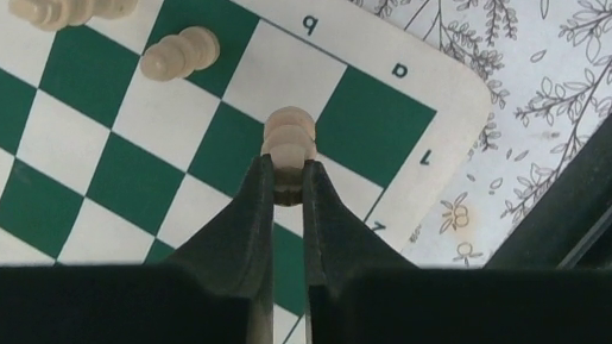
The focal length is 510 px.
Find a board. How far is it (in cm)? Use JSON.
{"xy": [450, 101], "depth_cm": 18.7}
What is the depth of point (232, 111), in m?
0.204
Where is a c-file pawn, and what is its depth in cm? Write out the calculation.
Location: (180, 54)
Endpoints: (171, 35), (187, 75)
Size in pixels = sqrt((187 - 171)^2 + (75 - 35)^2) = 43 px
Physical size: about 1.5 cm
Distance from the camera = focal length * physical size / size in pixels = 510 * 1.5 / 43 = 17.8 cm
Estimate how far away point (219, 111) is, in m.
0.205
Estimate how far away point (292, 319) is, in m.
0.224
